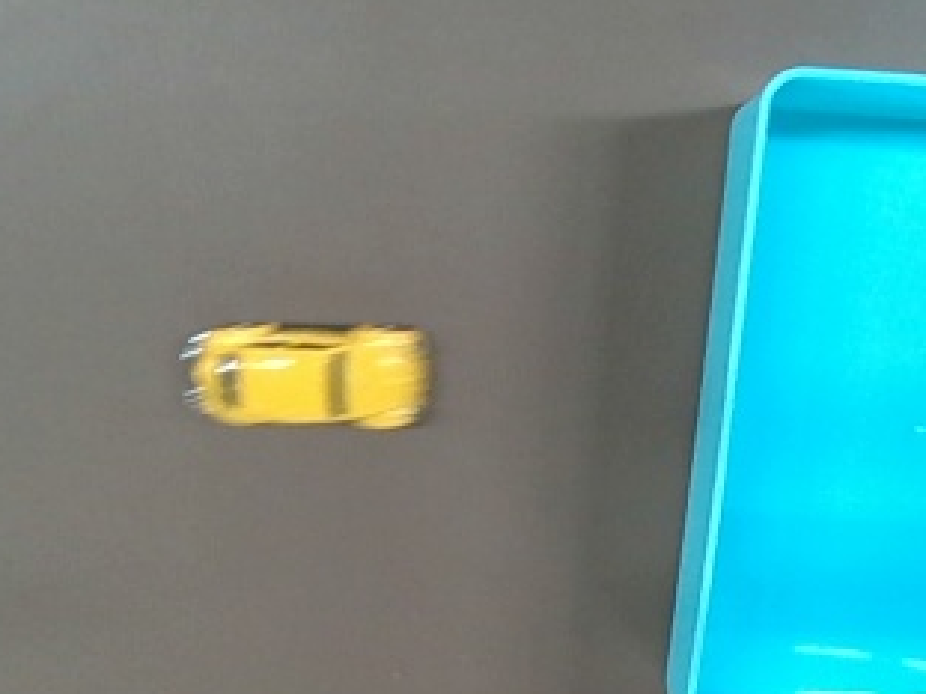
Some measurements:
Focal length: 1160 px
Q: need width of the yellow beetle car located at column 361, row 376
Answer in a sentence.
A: My estimate is 4.5 centimetres.
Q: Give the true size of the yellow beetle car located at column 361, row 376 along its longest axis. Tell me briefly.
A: Around 11.9 centimetres, longest side.
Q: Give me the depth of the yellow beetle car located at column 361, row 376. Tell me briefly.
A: Roughly 54.0 centimetres from the viewpoint.
